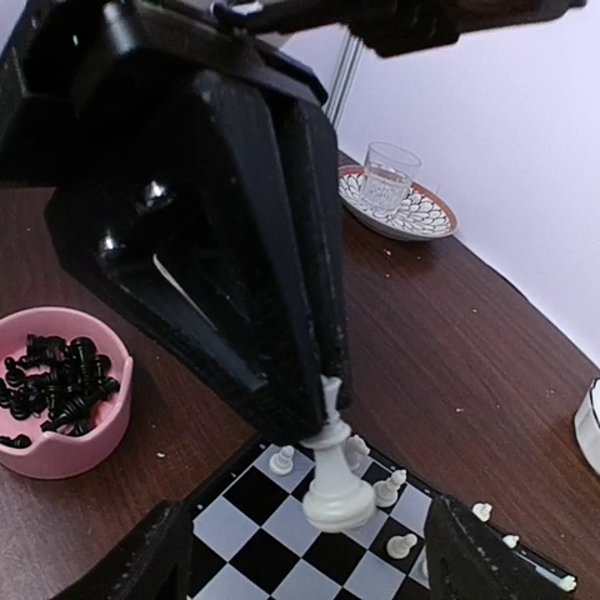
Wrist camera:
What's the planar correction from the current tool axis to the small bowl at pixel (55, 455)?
The gripper should go 145mm left and 80mm down.

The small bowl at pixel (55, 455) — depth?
206mm or so.

